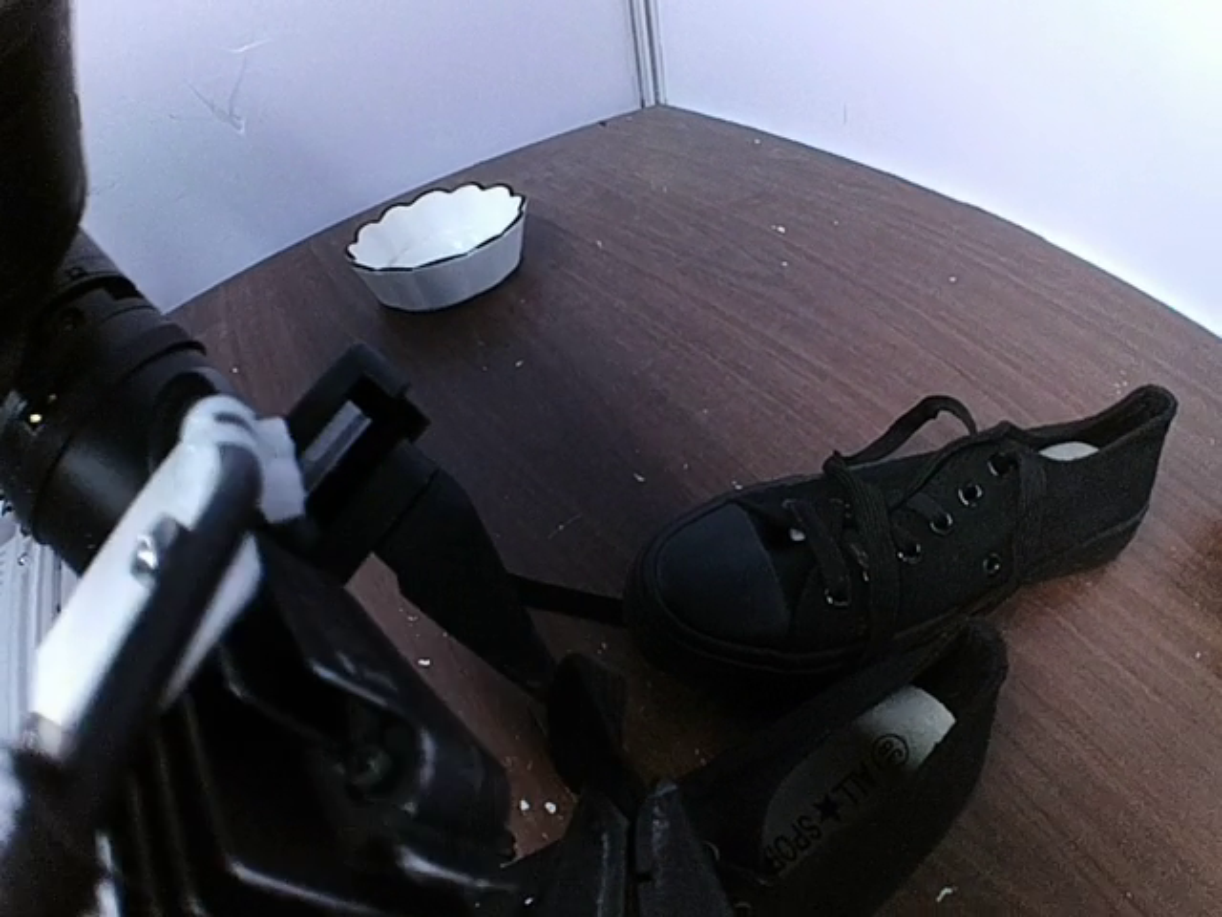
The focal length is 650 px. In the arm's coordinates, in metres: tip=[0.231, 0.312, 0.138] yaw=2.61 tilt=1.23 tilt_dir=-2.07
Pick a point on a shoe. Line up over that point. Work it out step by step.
Shoe: at (799, 577)
Where the gripper would land: (673, 898)
Offset right in the picture ≈ 0.050 m
Offset up in the picture ≈ 0.093 m
Picture right, in the arm's axes = (cos(yaw), sin(yaw)) = (cos(2.61), sin(2.61)) = (-0.862, 0.507)
Picture up, in the arm's axes = (-sin(yaw), cos(yaw)) = (-0.507, -0.862)
Move = offset right * picture right + offset up * picture up = 0.050 * (-0.862, 0.507) + 0.093 * (-0.507, -0.862) = (-0.090, -0.055) m
New position = tip + move = (0.231, 0.312) + (-0.090, -0.055) = (0.141, 0.257) m
Length of the move = sqrt((-0.090)^2 + (-0.055)^2) = 0.105 m
Lined up to begin with (within 0.02 m)? 0.105 >= 0.02, so no
